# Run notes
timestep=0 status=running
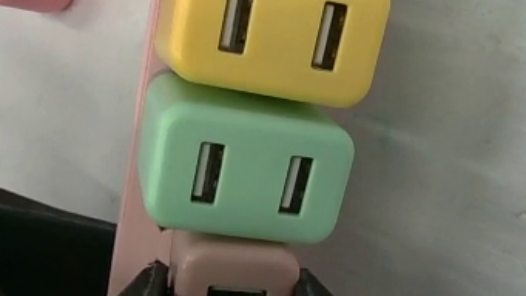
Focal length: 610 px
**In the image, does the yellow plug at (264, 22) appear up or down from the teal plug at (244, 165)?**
Up.

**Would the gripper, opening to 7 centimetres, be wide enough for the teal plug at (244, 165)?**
Yes.

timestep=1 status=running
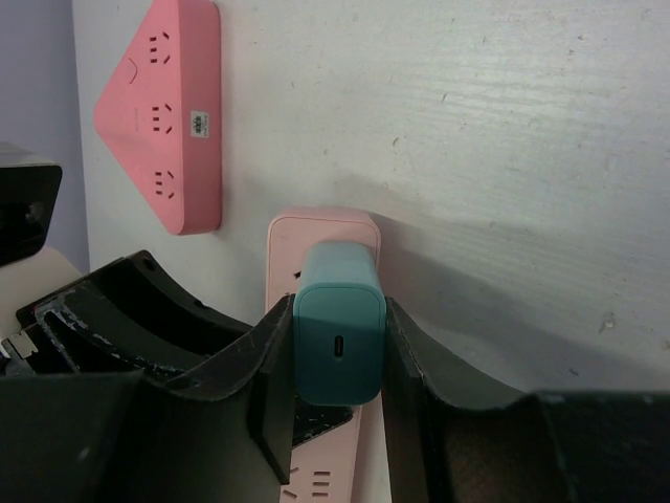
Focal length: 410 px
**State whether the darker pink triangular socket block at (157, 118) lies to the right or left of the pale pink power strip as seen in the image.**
Left.

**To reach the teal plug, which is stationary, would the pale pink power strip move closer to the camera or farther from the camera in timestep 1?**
Closer.

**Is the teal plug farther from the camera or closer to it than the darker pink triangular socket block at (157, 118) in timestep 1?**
Closer.

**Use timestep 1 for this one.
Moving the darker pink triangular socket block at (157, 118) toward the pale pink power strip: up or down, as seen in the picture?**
Down.

